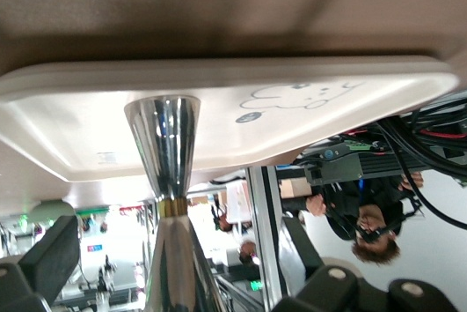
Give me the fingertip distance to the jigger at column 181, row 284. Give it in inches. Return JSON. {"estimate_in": 0.9}
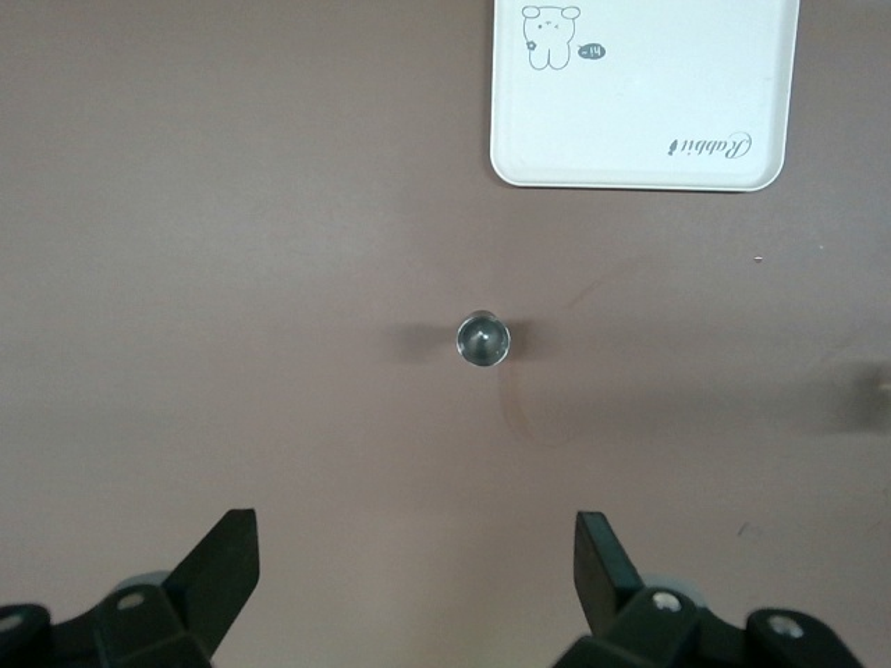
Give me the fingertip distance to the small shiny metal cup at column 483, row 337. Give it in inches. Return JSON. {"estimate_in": 13.2}
